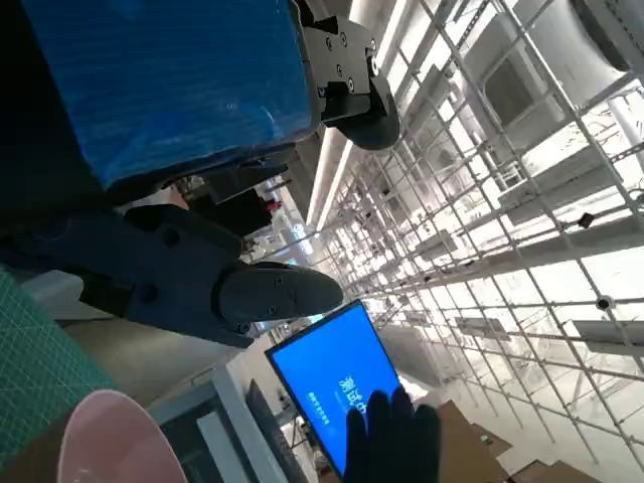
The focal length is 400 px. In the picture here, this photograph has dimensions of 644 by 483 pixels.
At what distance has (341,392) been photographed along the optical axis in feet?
3.80

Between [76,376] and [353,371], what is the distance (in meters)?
0.85

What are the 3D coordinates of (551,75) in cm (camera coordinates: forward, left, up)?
(257.8, -152.6, 111.0)

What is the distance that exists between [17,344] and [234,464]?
79.4 centimetres

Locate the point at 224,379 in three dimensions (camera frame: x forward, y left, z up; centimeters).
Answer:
(105.4, 25.6, -36.4)

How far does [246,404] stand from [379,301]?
5552mm

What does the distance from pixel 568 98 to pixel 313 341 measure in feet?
8.27

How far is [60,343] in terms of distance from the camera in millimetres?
452

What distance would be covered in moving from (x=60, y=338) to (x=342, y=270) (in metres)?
5.82

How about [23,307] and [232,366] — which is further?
[232,366]

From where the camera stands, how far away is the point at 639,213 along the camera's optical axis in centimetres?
248.6

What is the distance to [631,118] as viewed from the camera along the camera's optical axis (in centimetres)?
241.3

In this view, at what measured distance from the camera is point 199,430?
1033mm

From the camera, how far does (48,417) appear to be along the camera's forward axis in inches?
14.64

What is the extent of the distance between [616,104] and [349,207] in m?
4.12

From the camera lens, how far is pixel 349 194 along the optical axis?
6284mm

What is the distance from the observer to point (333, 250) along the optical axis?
20.328 ft

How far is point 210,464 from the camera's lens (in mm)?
1011

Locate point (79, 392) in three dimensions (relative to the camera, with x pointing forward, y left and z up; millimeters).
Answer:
(443, 273, -169)
